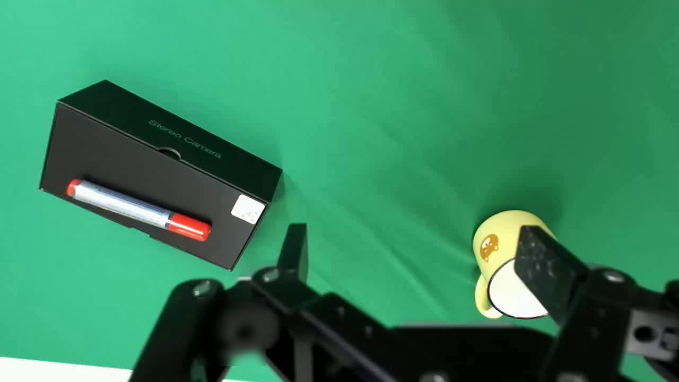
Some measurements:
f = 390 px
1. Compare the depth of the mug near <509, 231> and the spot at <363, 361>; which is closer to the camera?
spot at <363, 361>
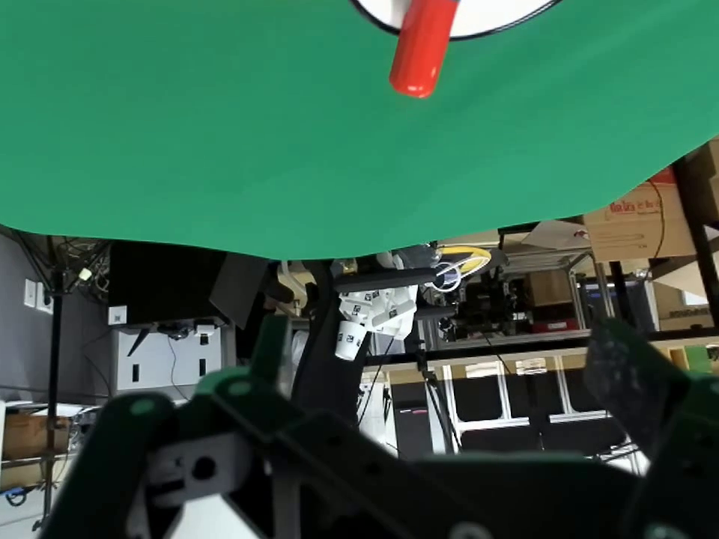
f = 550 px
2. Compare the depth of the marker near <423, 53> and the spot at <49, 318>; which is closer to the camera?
marker near <423, 53>
